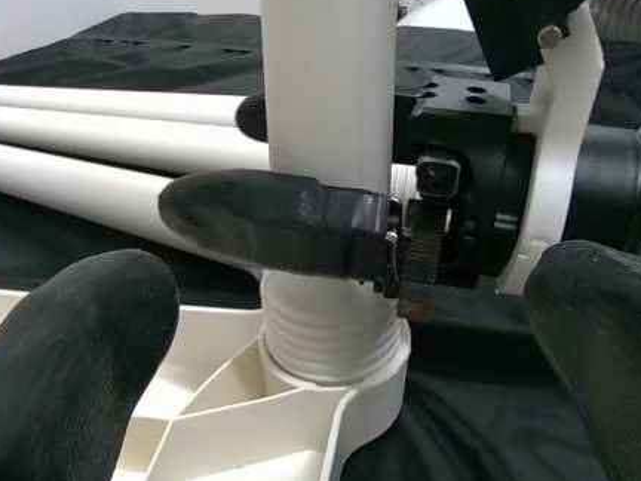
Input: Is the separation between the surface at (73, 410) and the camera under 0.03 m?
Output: Nope.
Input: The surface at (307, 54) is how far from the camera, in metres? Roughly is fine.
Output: Estimated at 0.18 m.
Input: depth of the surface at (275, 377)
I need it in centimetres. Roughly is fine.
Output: About 23 cm.
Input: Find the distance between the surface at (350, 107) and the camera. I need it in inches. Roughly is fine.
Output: I'd say 7 in.
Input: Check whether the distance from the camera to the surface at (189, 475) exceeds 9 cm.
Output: Yep.
